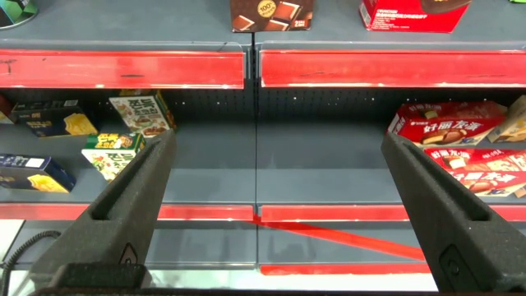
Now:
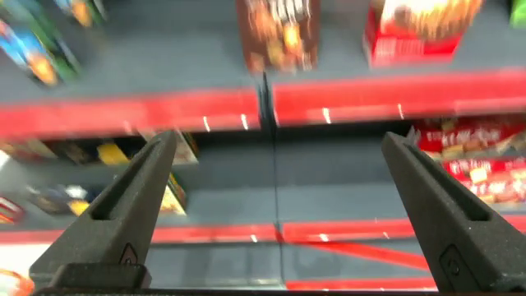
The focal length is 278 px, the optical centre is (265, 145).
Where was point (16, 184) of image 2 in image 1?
out of view
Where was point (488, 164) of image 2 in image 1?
[467, 154]
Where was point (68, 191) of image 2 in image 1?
[28, 164]
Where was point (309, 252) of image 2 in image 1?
[285, 236]
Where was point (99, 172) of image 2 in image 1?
[64, 143]
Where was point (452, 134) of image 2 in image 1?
[435, 124]
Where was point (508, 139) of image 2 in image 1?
[487, 131]
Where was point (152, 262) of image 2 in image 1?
hidden
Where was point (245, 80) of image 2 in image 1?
[230, 40]
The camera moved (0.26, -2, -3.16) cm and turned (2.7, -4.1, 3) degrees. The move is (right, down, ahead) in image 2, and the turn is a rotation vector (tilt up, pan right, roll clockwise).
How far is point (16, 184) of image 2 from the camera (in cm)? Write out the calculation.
Same point in image 1: out of view, so can't triangulate
Depth by eye ~ 79.9 cm
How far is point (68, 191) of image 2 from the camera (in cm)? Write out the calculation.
Same point in image 1: (28, 164)
Lens distortion: small
With the camera's turn undone = (28, 164) rotated by (-2.7, 4.1, -3) degrees = (61, 187)
Disparity in x = 61 - 68 = -7 px, too small to triangulate
Depth by eye ~ 64.1 cm
